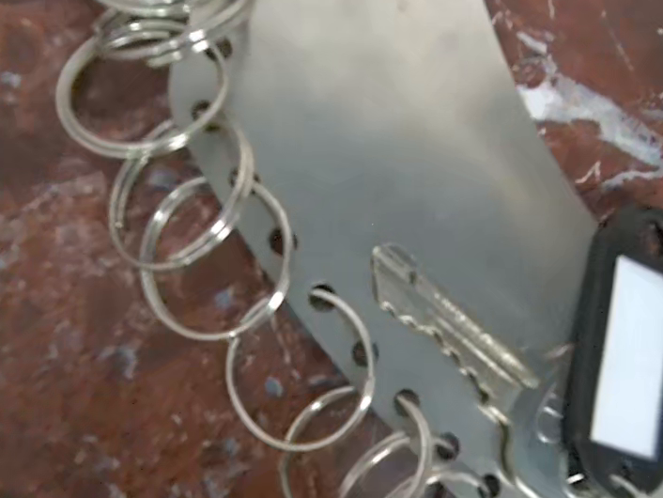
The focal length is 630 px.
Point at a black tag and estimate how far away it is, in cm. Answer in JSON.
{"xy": [623, 401], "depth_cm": 10.5}
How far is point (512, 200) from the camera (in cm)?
10.9
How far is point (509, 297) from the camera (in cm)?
10.8
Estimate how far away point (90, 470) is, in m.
0.091
